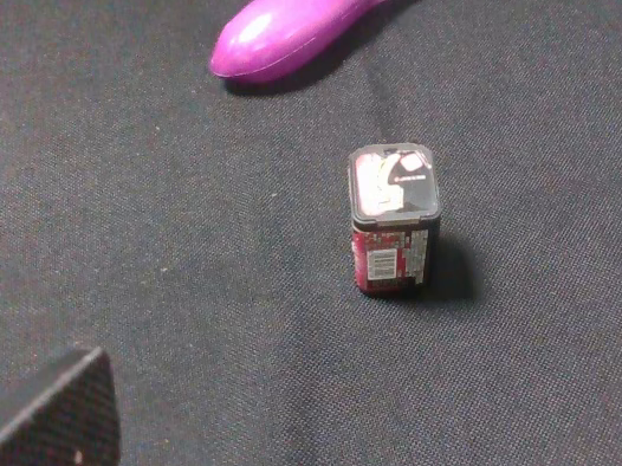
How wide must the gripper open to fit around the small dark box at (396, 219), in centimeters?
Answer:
Roughly 4.2 centimeters.
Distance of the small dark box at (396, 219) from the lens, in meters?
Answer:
That's 0.333 meters.
